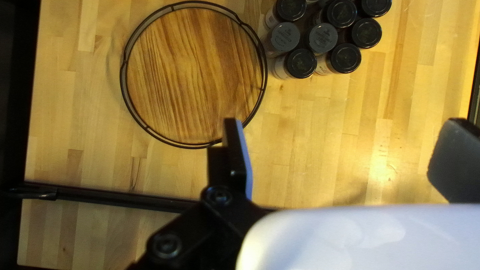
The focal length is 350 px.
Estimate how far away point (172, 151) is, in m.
0.618
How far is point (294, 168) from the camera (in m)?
0.617
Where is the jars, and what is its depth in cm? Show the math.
Pixel: (340, 12)
Opposite edges: (321, 9), (356, 16)
Span in the image = sqrt((356 - 321)^2 + (16 - 9)^2) = 36 px
Real span: about 5.0 cm
Depth = focal length * real span / span in the image = 350 * 5.0 / 36 = 48.6 cm
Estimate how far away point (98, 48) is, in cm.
61.2
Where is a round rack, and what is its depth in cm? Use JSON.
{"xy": [188, 76], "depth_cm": 58.6}
